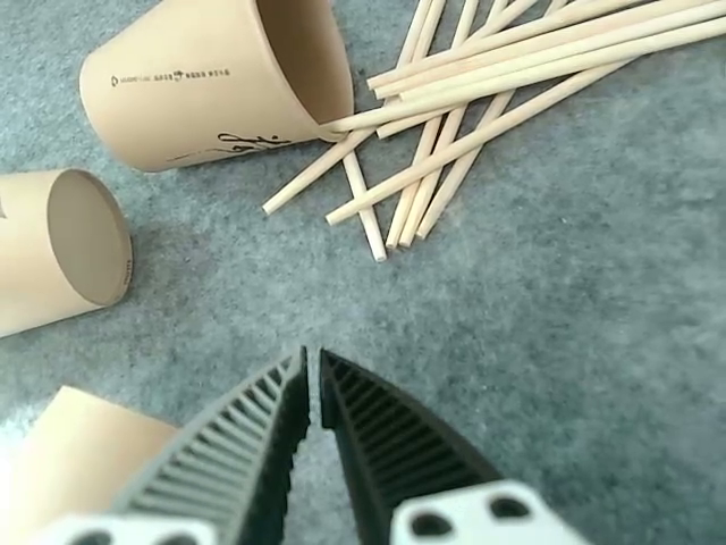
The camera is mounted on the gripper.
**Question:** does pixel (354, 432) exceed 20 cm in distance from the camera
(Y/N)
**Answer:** N

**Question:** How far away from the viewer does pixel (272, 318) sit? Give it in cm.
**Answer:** Looks like 16.2 cm.

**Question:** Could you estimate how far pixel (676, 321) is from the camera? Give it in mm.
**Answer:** I'd say 136 mm.

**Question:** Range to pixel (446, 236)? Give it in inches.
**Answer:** The camera is 6.2 in from pixel (446, 236).

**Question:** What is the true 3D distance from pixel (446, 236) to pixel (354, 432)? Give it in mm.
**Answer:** Around 78 mm.

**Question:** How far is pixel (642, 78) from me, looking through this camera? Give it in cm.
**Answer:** Maybe 15.9 cm.

